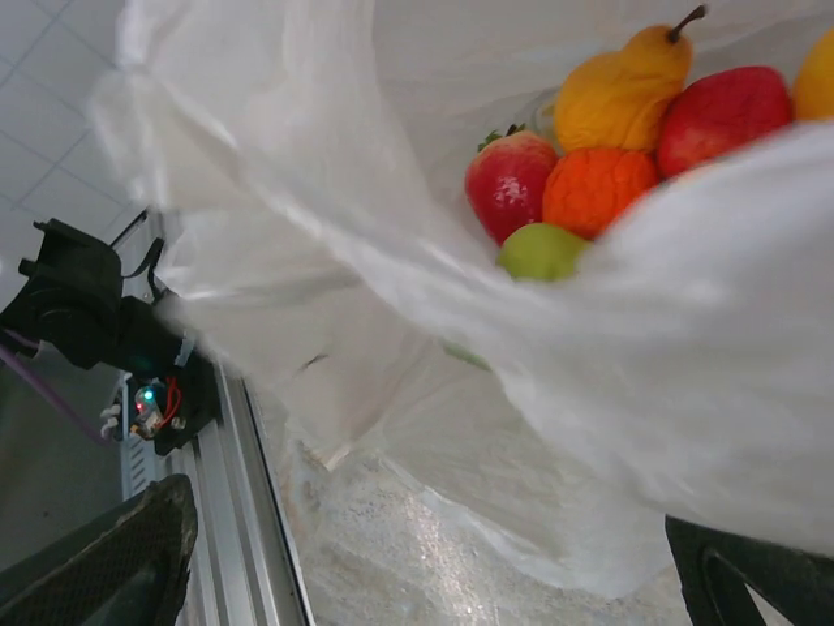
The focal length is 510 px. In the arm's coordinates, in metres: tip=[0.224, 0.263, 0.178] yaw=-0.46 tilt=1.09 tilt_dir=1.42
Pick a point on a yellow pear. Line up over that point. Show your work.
Yellow pear: pixel (624, 81)
Where the gripper would land: (632, 572)
Gap right in the image ≈ 0.057 m
Gap up in the image ≈ 0.192 m
Image right, in the arm's axes = (cos(yaw), sin(yaw)) = (cos(-0.46), sin(-0.46)) = (0.896, -0.444)
Image up, in the arm's axes = (-sin(yaw), cos(yaw)) = (0.444, 0.896)
Move = gap right · image right + gap up · image up = 0.057 · (0.896, -0.444) + 0.192 · (0.444, 0.896) = (0.136, 0.147) m
Target = tip + move = (0.224, 0.263) + (0.136, 0.147) = (0.360, 0.410) m
Distance to move = √(0.136² + 0.147²) = 0.200 m
Lined up already (within 0.02 m)? 0.200 ≥ 0.02, so no
